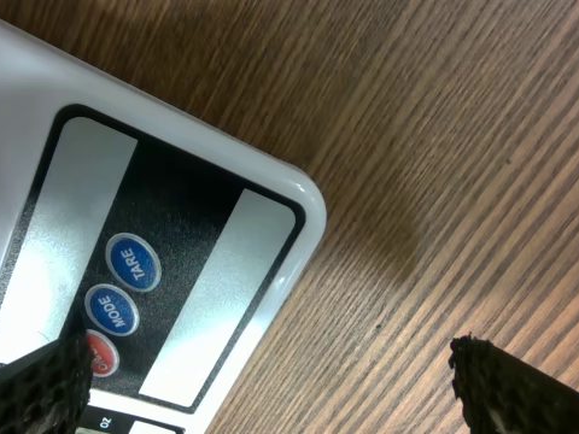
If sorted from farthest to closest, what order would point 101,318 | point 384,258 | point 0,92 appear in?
1. point 384,258
2. point 101,318
3. point 0,92

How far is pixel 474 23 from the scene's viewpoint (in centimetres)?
9.4

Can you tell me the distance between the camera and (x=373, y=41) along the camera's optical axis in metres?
0.094

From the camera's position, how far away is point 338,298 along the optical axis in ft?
0.383

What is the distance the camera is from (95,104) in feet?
0.246

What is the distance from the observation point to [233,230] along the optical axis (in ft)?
0.293

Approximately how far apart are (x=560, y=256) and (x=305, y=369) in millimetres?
84

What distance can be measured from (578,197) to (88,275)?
13.1 cm

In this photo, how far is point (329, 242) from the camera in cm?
11.1

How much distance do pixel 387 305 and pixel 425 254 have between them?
19 millimetres

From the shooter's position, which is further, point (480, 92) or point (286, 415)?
point (286, 415)

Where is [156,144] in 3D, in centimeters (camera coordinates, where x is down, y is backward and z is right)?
(-1.5, -8.0, -2.7)

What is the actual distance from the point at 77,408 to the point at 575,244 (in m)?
0.141

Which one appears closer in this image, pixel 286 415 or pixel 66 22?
pixel 66 22

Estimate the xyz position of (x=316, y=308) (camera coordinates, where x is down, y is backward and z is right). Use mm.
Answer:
(27, -117, 8)

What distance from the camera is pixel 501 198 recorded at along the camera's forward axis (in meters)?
0.110

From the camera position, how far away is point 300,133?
0.100 metres

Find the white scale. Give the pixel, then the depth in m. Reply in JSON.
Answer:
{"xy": [17, 181], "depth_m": 0.077}
